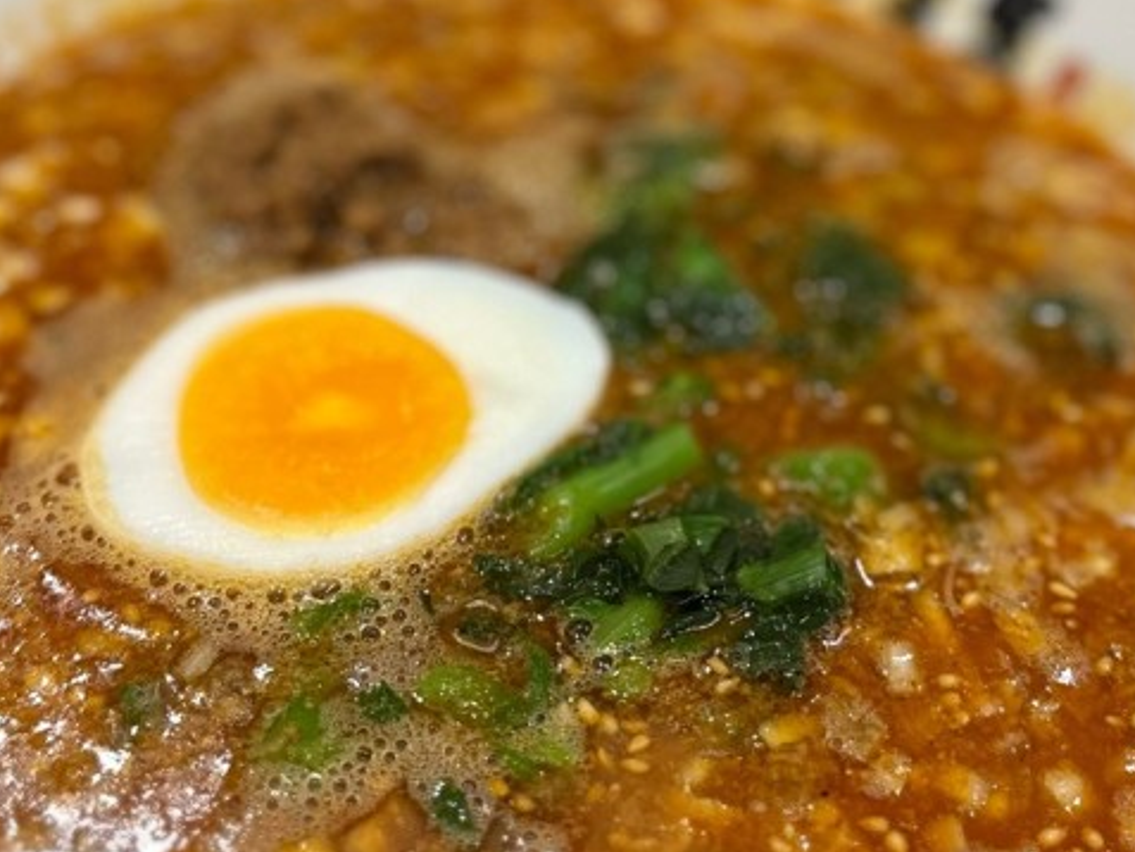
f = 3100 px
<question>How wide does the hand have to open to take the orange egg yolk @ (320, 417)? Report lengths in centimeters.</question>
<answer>3.1 centimetres</answer>
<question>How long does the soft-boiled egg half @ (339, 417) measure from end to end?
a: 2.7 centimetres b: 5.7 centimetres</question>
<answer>b</answer>
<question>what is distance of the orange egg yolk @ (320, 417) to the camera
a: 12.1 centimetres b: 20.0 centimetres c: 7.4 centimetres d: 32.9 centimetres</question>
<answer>d</answer>
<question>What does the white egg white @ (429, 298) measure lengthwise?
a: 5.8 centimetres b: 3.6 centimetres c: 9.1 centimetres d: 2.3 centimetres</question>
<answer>a</answer>
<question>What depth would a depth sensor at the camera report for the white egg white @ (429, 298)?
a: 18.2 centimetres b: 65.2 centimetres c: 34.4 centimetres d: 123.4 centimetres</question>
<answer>c</answer>
